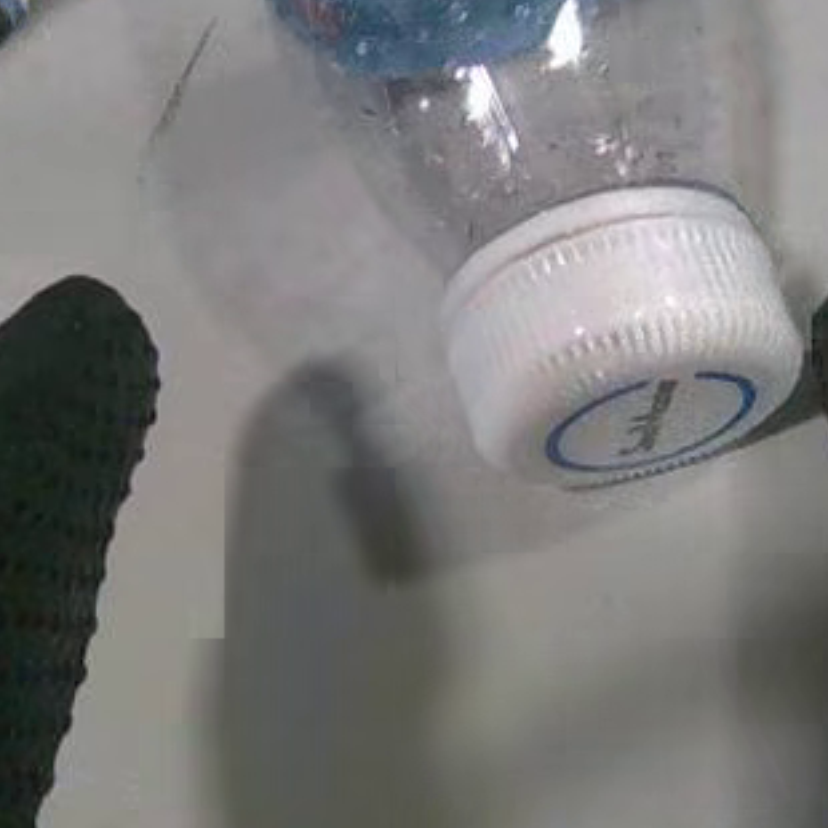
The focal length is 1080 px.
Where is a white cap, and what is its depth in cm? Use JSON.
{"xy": [623, 345], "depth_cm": 8.6}
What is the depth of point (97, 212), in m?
0.164
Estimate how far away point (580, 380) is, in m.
0.086
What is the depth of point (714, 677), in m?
0.098
